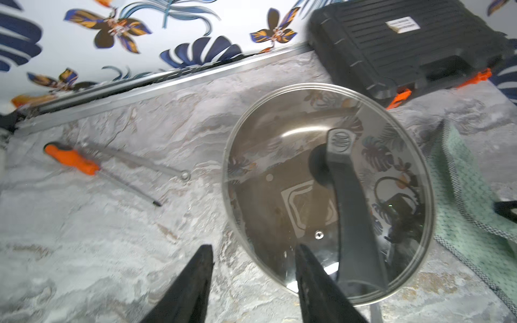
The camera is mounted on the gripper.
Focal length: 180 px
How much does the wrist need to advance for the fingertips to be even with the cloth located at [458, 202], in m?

The cloth located at [458, 202] lies ahead of the gripper tips, along the gripper axis, by 0.189 metres.

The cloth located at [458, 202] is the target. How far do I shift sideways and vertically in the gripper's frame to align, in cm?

To center the cloth located at [458, 202] on the tool axis, the gripper moves 36.7 centimetres to the right and 13.3 centimetres down.

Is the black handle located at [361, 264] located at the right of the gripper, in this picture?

yes

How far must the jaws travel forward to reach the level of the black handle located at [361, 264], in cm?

In the pointing direction, the distance still to close between the jaws and the black handle located at [361, 264] is 3.4 centimetres.

